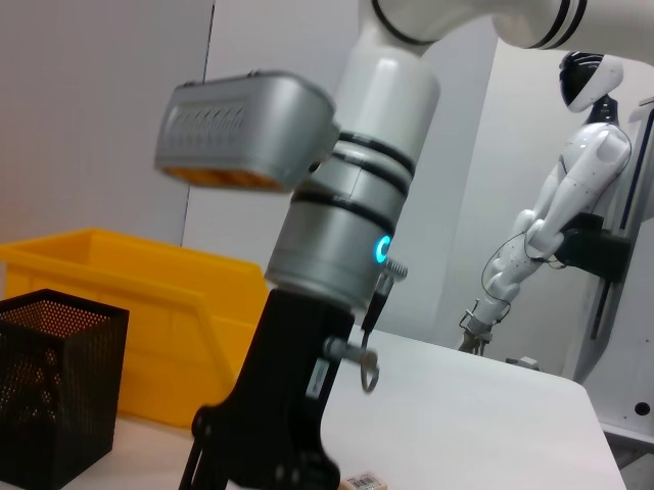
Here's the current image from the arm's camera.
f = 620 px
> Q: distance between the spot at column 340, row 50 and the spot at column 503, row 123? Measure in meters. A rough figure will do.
~1.8 m
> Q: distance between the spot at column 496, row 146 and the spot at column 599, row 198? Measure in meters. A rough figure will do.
~0.7 m
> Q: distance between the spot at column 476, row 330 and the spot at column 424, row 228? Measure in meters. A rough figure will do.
~1.2 m
